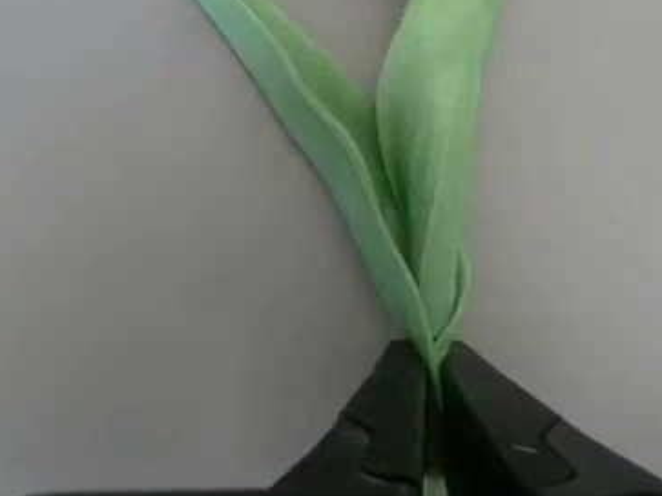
1. what's the real distance the spot at pixel (462, 418) to the spot at pixel (527, 343)
0.028 m
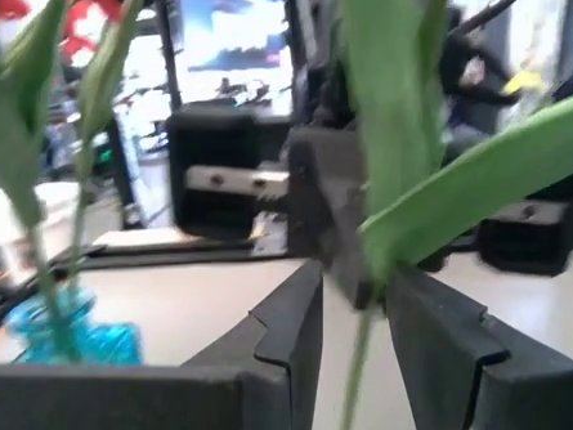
2. what's the real distance the spot at pixel (4, 343) to the spot at pixel (301, 222)
0.460 m
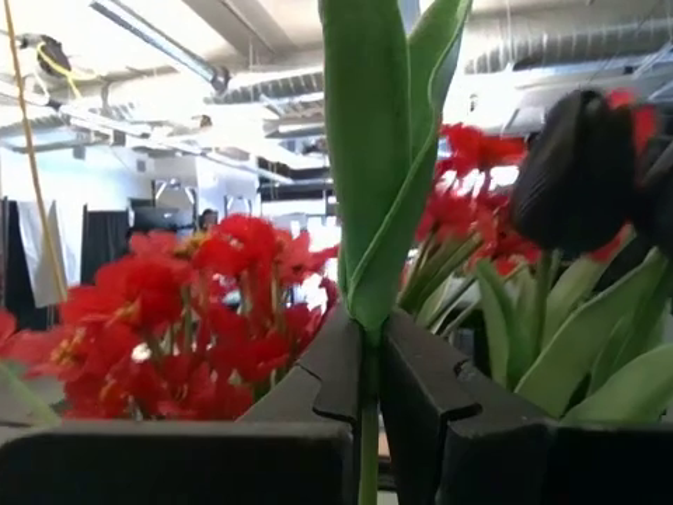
3. what's the real distance the spot at pixel (387, 369) to the spot at pixel (656, 442)
0.056 m
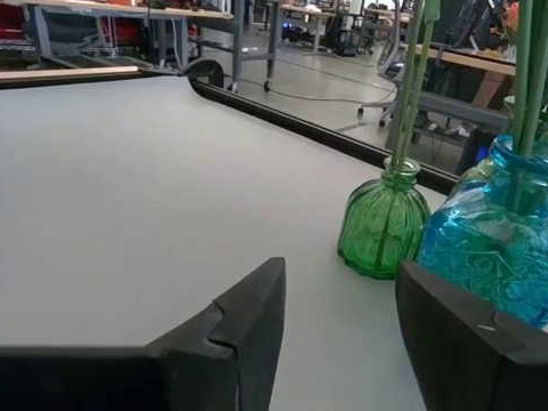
4. what's the real distance the spot at pixel (75, 53) to the spot at pixel (420, 365)
3.771 m
